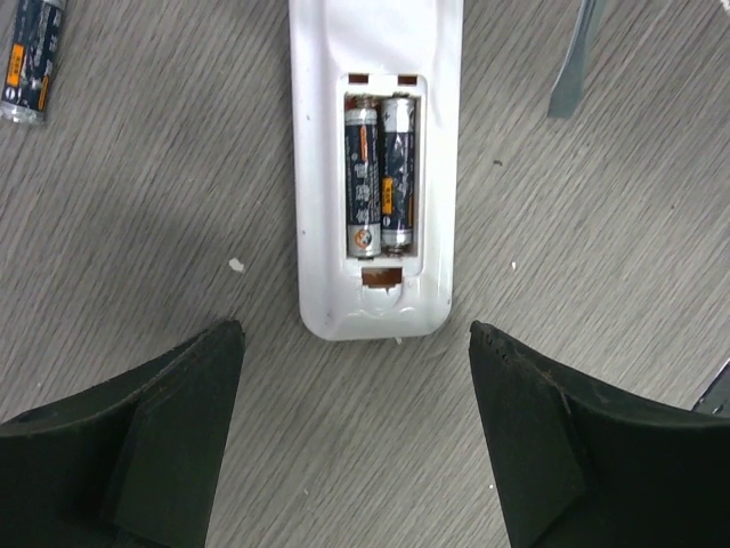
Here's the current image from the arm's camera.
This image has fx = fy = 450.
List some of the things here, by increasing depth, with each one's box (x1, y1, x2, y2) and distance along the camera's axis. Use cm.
1. black battery: [0, 0, 65, 124], 12.0 cm
2. white remote control: [290, 0, 463, 340], 12.3 cm
3. black battery: [381, 97, 416, 252], 12.7 cm
4. black battery: [344, 97, 381, 258], 13.2 cm
5. grey metal tool: [548, 0, 606, 119], 14.9 cm

